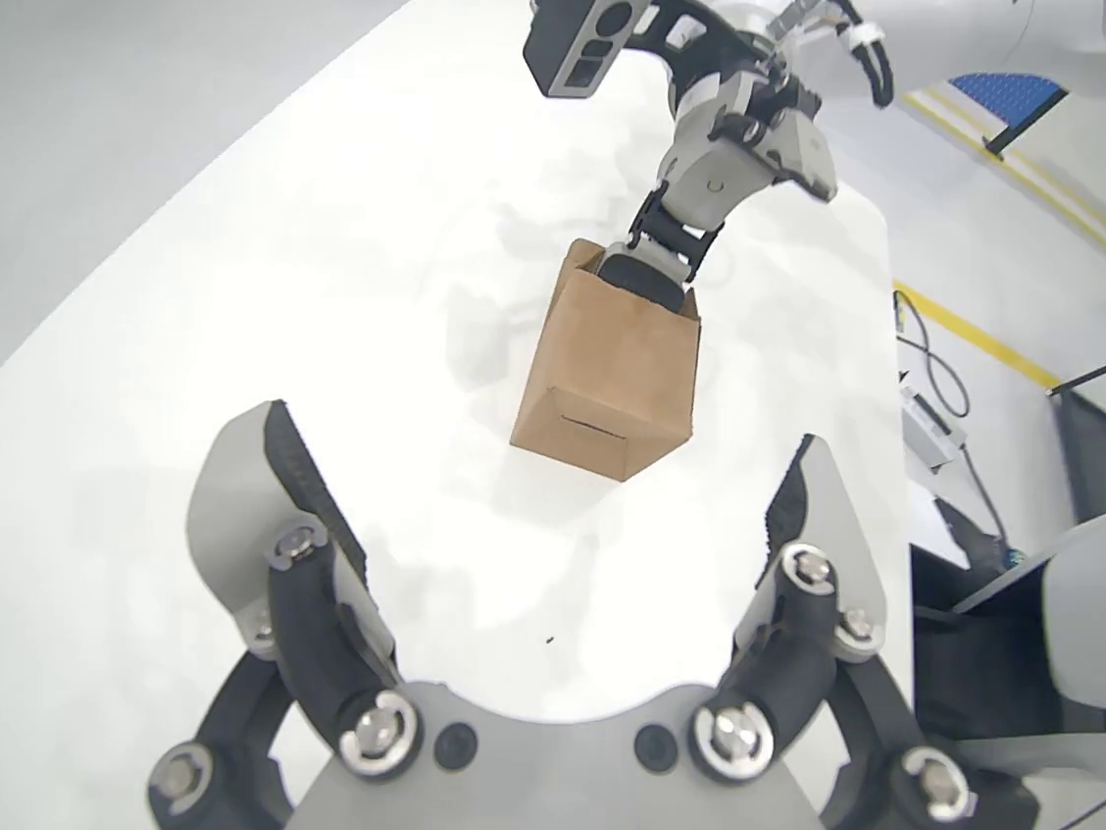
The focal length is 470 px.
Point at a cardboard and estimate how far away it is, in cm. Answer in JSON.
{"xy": [609, 395], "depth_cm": 23.7}
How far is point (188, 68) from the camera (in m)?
1.089
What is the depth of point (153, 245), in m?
0.267
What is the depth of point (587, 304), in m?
0.254
